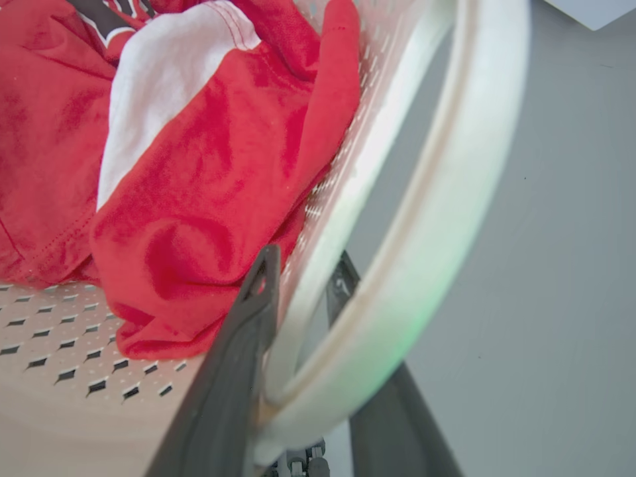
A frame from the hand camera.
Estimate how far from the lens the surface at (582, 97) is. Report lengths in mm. 462 mm.
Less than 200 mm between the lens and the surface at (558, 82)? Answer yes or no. No.
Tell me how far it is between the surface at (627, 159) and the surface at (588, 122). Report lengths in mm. 72 mm.
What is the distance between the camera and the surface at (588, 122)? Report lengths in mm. 459 mm.
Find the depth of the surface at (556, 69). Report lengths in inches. 18.0 in.
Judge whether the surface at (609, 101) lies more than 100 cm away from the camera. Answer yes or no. No.
